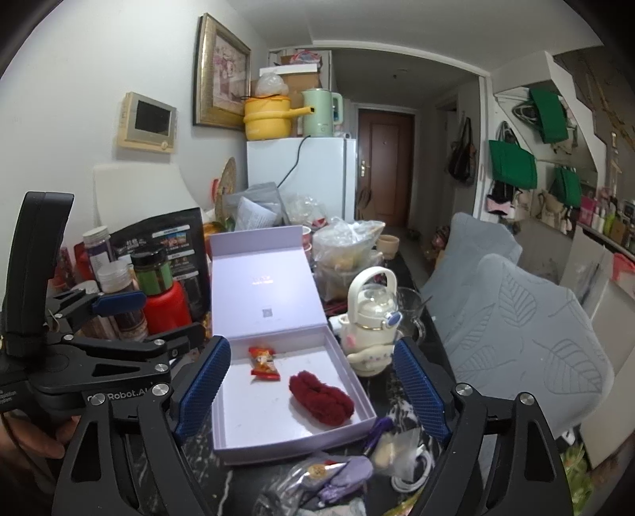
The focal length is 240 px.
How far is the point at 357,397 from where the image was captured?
0.34 meters

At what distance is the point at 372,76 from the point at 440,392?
9.459ft

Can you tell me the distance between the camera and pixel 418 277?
2.35 m

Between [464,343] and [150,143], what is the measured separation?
95.6 centimetres

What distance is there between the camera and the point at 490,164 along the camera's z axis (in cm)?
138.1

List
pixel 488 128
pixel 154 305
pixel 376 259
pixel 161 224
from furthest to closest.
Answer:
1. pixel 488 128
2. pixel 376 259
3. pixel 161 224
4. pixel 154 305

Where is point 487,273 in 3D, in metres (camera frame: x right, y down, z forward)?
(0.402, 0.005, 0.459)

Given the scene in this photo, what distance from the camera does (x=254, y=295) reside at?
0.49 m

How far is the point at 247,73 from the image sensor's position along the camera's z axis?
926 millimetres

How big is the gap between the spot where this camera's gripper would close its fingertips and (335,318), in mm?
411

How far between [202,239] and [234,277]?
111mm

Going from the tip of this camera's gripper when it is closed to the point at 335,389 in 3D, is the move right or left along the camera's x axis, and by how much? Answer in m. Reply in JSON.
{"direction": "right", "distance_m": 0.033}

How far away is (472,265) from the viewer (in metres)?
0.74

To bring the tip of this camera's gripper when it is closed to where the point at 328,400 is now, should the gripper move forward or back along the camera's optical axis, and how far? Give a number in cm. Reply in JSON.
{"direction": "forward", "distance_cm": 17.7}

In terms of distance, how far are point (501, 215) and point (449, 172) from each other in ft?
2.26

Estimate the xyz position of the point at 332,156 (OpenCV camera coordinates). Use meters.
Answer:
(0.089, -0.509, 1.007)

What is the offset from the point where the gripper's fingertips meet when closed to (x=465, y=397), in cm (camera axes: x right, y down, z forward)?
(5.2, 0.8, -6.5)

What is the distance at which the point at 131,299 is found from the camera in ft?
0.59

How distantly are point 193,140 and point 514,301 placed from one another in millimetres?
1068

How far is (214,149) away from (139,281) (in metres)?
0.76

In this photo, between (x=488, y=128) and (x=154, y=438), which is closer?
(x=154, y=438)

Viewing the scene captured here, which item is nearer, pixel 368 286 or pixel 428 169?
pixel 368 286

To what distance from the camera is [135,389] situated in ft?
0.28

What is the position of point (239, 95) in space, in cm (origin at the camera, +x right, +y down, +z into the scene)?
(-34.9, -83.3, 90.7)

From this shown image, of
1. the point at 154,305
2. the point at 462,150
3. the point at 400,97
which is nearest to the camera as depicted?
the point at 154,305

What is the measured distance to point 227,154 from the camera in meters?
1.00

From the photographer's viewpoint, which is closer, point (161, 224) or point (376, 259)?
point (161, 224)
